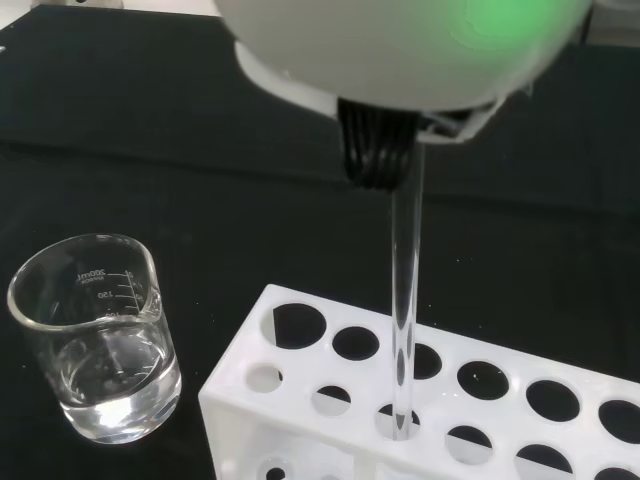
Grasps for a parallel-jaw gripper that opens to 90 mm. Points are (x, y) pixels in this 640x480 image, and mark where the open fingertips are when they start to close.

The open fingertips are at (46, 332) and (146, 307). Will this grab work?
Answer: No

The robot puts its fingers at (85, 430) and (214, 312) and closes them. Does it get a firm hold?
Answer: No

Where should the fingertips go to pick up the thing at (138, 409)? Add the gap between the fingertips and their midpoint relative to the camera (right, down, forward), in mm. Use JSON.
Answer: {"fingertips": [[3, 353], [181, 287]], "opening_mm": 89, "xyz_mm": [-115, 40, 313]}

